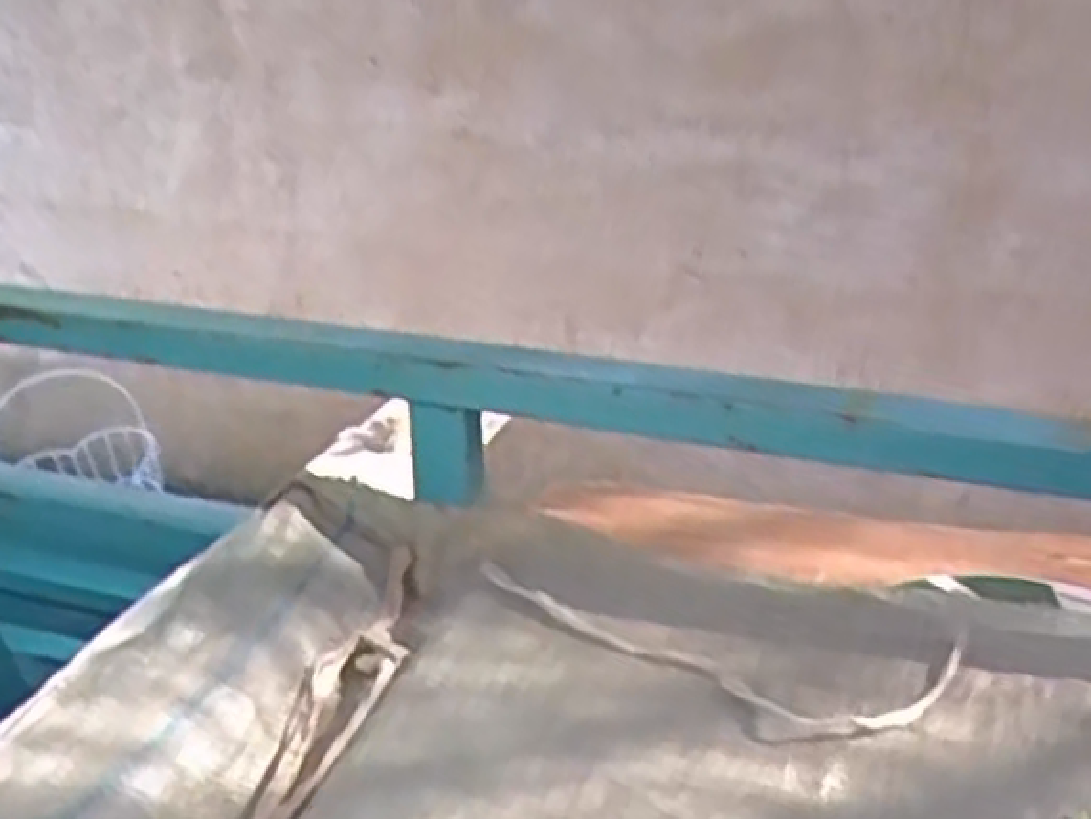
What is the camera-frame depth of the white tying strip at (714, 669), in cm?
68.2
